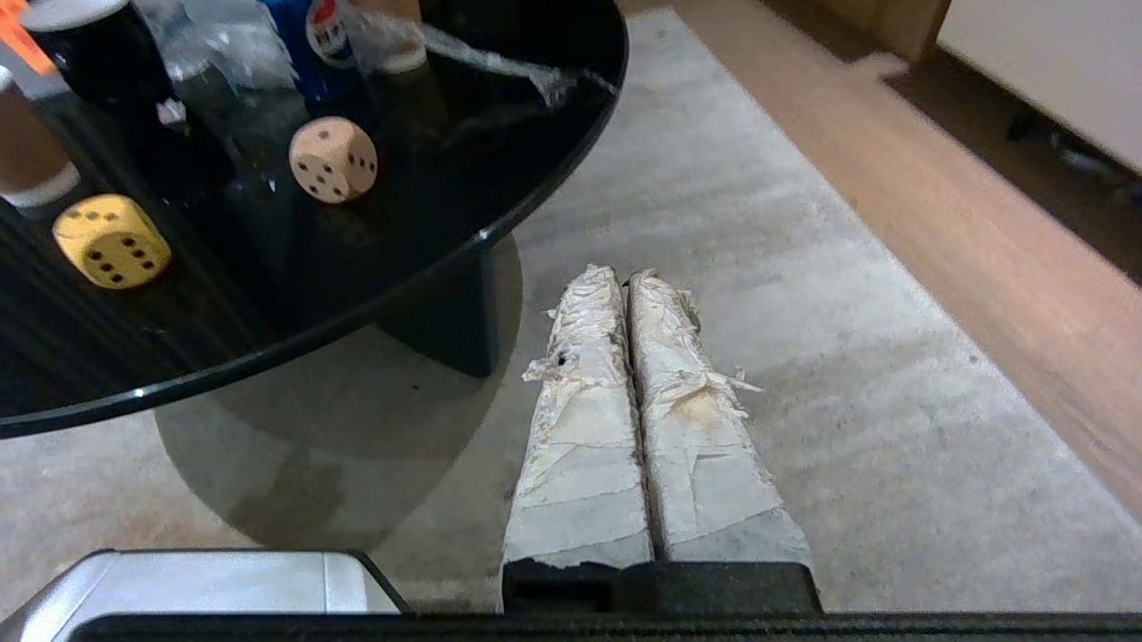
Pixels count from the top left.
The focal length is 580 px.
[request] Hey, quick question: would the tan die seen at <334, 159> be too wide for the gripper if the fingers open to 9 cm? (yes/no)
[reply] No.
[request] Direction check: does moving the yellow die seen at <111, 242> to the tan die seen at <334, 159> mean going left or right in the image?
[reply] Right.
